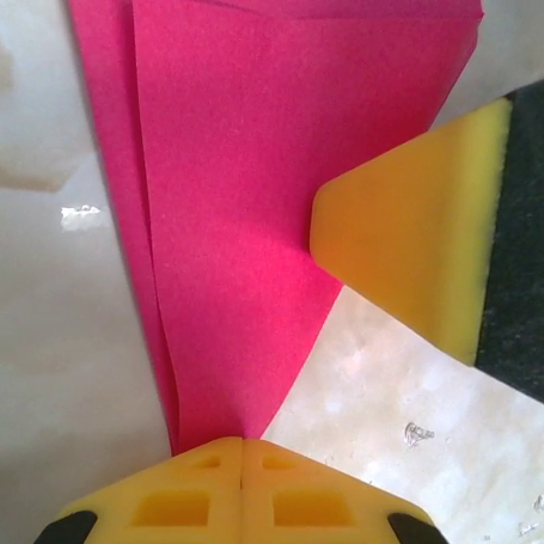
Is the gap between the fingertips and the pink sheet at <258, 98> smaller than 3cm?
No
